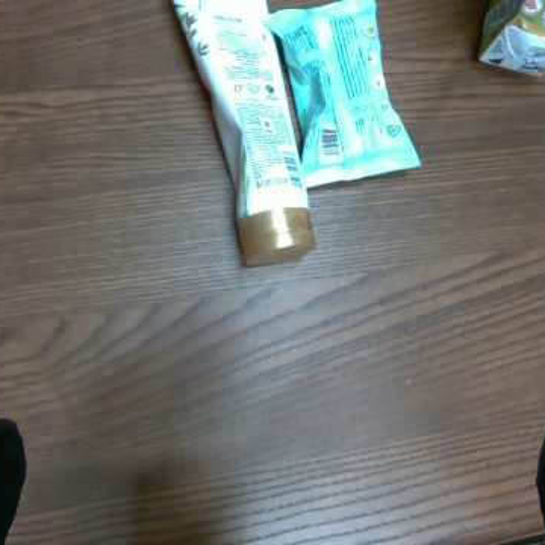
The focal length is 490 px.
| lateral correction for the tube seen at (229, 37) | left |
| Own-frame vertical gripper shift toward the green packet seen at (532, 28) | up |
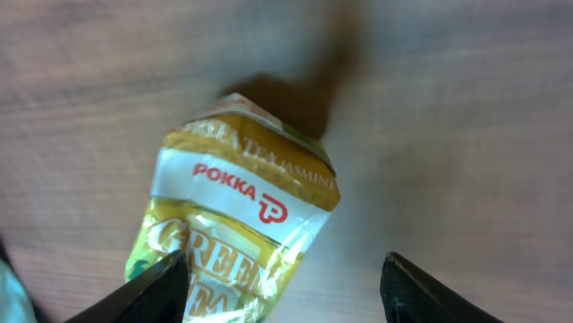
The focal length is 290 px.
| lateral correction for the packet | left |
| Own-frame vertical gripper shift toward the packet | up |
